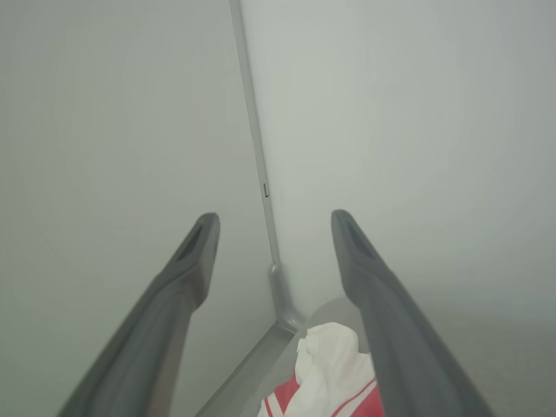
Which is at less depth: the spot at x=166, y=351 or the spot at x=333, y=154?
spot at x=166, y=351
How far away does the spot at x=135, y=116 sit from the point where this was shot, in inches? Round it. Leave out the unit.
17
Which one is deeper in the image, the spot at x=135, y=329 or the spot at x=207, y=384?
spot at x=207, y=384
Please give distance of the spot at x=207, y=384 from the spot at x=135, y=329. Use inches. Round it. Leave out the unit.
27
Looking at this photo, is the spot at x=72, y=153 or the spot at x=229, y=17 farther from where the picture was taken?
spot at x=229, y=17
